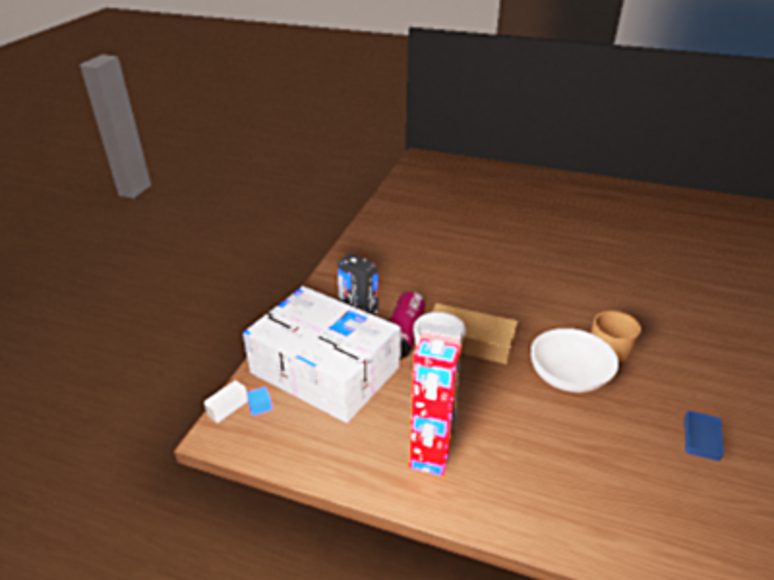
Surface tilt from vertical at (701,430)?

89°

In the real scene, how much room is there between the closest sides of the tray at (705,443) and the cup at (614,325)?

14 centimetres

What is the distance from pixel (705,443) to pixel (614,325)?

26 centimetres

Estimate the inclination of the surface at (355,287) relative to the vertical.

0°

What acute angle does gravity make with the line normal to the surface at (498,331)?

0°

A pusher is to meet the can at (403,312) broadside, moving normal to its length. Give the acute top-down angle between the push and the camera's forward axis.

76°

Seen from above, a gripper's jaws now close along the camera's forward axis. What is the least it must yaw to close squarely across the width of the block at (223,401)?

50°

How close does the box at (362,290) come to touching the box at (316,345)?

7 centimetres

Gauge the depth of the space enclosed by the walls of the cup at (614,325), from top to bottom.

5 centimetres

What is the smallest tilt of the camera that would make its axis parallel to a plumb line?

53°

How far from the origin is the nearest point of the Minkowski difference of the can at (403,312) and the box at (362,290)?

4 centimetres

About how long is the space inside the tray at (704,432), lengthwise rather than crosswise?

7 centimetres

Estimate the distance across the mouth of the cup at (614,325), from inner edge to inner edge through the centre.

7 centimetres

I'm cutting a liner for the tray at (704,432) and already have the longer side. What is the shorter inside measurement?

4 centimetres

